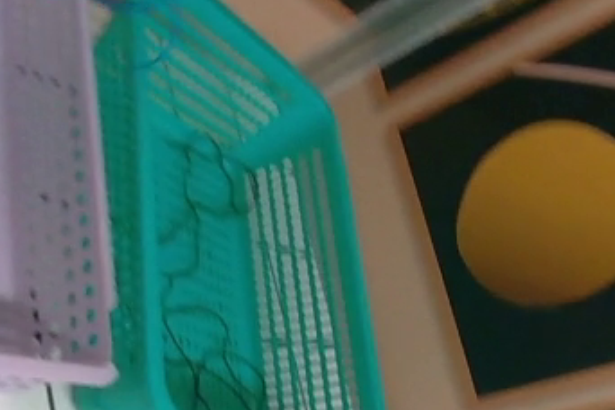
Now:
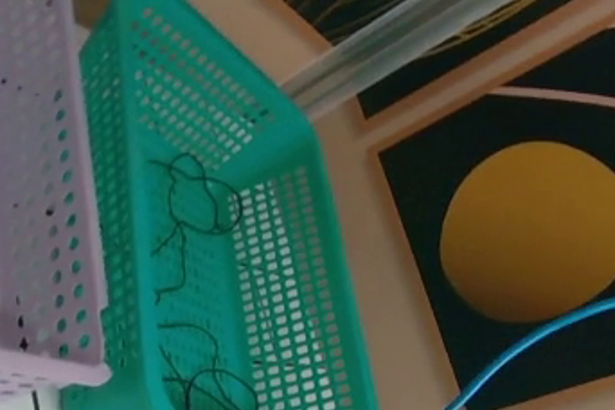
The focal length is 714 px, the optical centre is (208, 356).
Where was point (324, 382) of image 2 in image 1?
[331, 366]
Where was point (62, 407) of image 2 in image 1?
[75, 396]
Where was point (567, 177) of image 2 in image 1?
[588, 160]
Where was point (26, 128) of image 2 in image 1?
[41, 123]
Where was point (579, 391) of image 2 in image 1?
[588, 376]
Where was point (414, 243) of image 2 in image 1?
[431, 222]
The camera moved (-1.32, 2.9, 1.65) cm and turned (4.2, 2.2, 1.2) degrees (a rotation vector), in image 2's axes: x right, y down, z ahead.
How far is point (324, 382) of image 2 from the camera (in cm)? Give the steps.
Match in image 1: (331, 366)
Lens distortion: small
Without the rotation = (331, 366) rotated by (-4.2, -2.2, -1.2) degrees = (304, 416)
Shift in y = 416 - 382 = 34 px
Pixels from centre = 416 - 356 = 60 px
Depth = (focal length · move down - pixels from centre · move ahead) / shift = (714 · 2.9 - 60 · 1.65) / 34 = (2070.6 - 99) / 34 = 1971.6 / 34 = 58.0 cm
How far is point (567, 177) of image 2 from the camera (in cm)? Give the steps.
Match in image 1: (588, 160)
Lens distortion: small
Without the rotation = (588, 160) rotated by (-4.2, -2.2, -1.2) degrees = (544, 211)
Shift in y = 211 - 177 = 34 px
Pixels from centre = 211 - 356 = -145 px
Depth = (focal length · move down - pixels from centre · move ahead) / shift = (714 · 2.9 - (-145) · 1.65) / 34 = (2070.6 - (-239.25)) / 34 = 2309.85 / 34 = 67.9 cm
